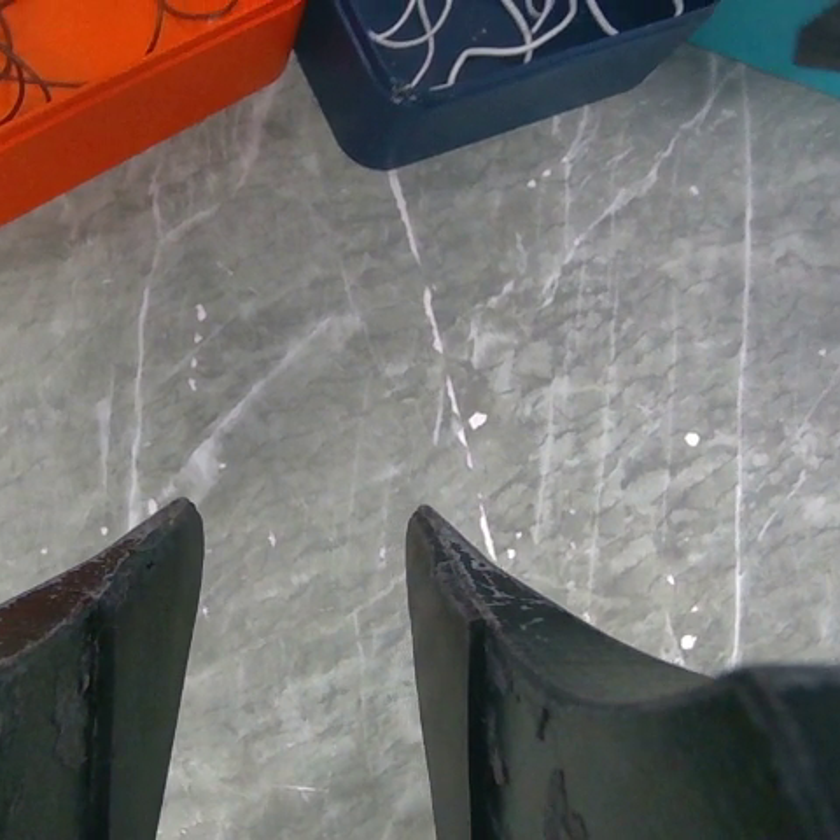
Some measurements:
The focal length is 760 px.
required lateral move for the navy tray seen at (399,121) - right
camera range to the navy tray - 0.304m
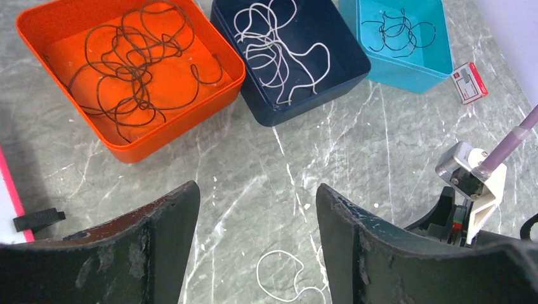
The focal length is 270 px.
required lateral move for the orange tray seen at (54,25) - left
camera range to the orange tray - 0.313m
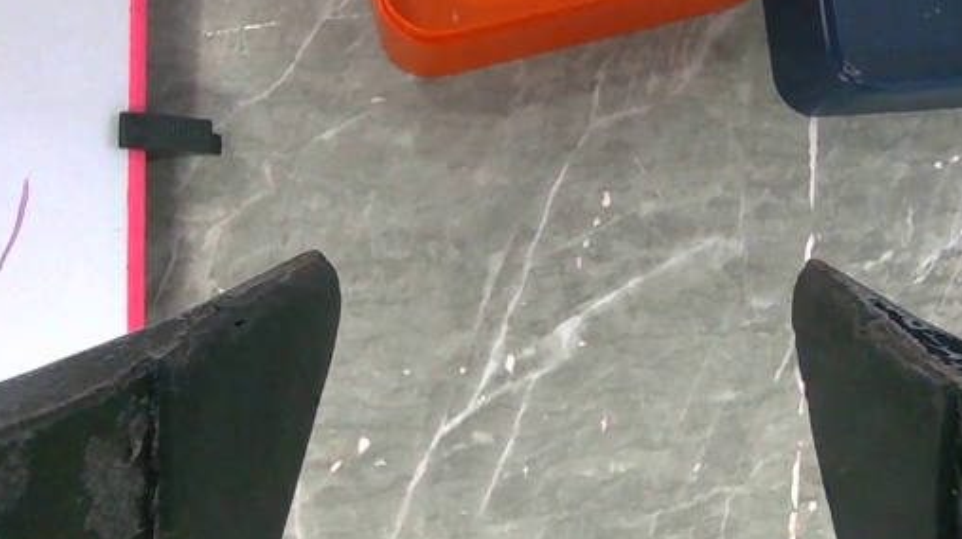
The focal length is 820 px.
required lateral move for the small black clip - left
camera range to the small black clip - 0.293m
